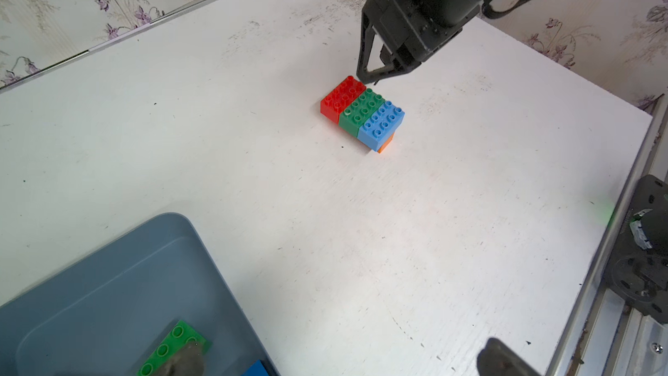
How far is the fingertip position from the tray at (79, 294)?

That's about 316 millimetres.

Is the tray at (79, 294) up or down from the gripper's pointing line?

It's down.

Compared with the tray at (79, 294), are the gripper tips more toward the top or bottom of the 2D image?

The gripper tips are nearer the bottom of the 2D image than the tray at (79, 294).

